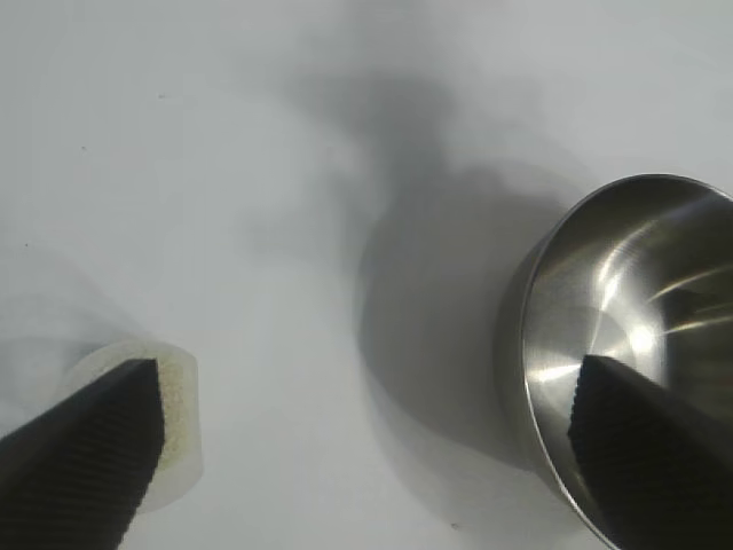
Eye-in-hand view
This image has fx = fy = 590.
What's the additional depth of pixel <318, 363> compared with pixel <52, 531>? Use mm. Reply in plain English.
Depth difference is 269 millimetres.
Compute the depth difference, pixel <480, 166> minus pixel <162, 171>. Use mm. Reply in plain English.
Just about 63 millimetres.
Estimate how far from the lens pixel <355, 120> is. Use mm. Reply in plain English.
392 millimetres.
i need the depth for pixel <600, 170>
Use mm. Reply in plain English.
About 441 millimetres.
